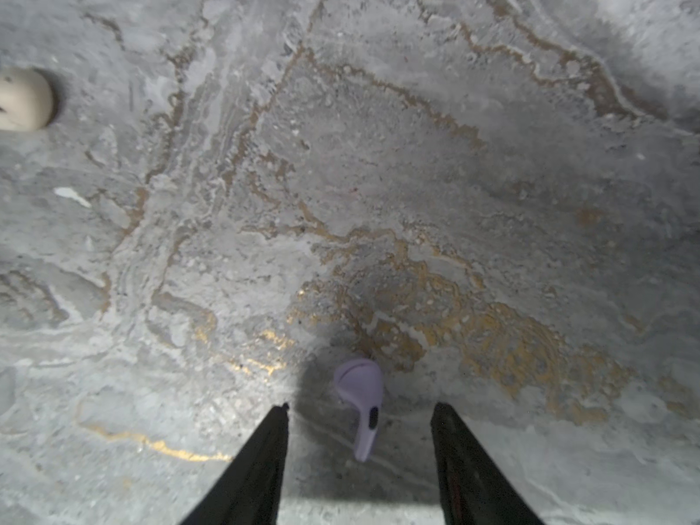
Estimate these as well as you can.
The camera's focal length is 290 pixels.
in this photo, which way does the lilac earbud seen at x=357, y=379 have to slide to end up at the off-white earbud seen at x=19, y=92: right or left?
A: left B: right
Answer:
A: left
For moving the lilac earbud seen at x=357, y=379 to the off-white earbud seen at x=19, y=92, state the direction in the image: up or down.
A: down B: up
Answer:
B: up
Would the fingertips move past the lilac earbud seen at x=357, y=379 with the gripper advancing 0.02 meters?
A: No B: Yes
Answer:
B: Yes
